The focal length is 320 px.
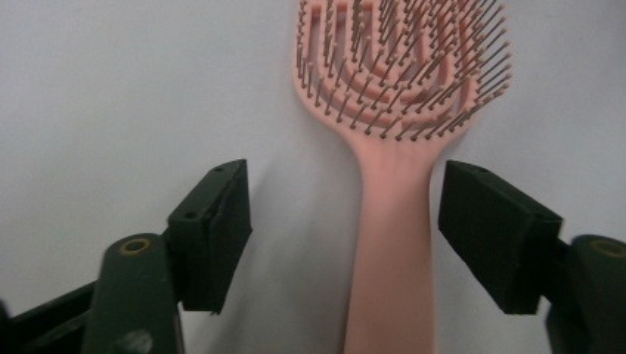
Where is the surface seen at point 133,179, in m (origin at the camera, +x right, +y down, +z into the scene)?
(-0.066, 0.001, 0.118)

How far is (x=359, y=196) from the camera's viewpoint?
11.8cm

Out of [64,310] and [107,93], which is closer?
[64,310]

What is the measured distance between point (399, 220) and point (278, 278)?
50mm

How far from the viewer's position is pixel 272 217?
0.12 meters

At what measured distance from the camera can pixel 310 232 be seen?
11.6cm

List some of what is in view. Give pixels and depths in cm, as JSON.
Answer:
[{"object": "brush", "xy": [399, 95], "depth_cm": 9.4}]

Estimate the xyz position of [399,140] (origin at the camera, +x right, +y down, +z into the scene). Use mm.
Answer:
(25, -11, 93)

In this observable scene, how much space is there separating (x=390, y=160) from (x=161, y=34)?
0.10 metres

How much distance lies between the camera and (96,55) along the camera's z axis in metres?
0.13

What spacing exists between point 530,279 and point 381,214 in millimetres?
38

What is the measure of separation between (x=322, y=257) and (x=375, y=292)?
31 mm

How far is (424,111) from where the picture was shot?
0.09 m

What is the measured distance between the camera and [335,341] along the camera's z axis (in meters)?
0.11

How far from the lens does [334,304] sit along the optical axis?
112mm

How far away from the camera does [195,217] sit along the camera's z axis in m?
0.07

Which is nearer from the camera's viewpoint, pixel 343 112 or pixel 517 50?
pixel 343 112

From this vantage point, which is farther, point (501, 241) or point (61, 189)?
point (61, 189)
